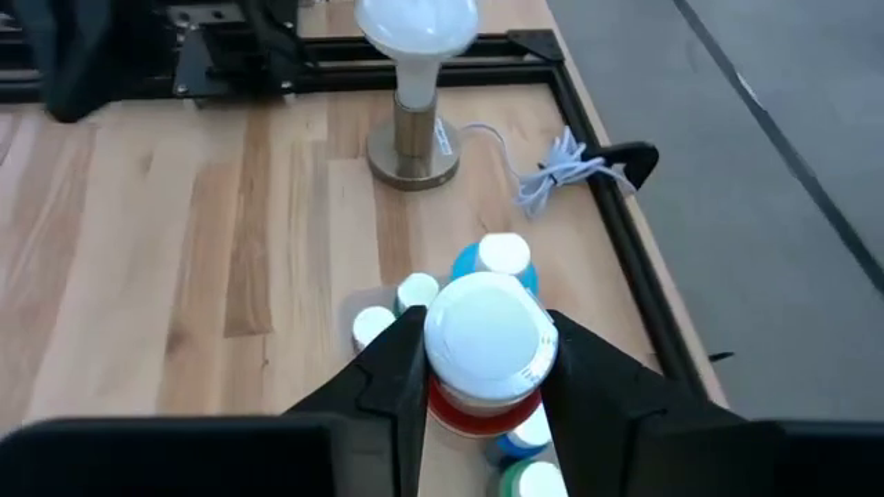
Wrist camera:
The white cap at column 489, row 330: how wide (cm)? No need to be exact.
=> 3
Give me the depth of the white cap at column 489, row 330. Measure in cm. No need to be exact.
=> 9
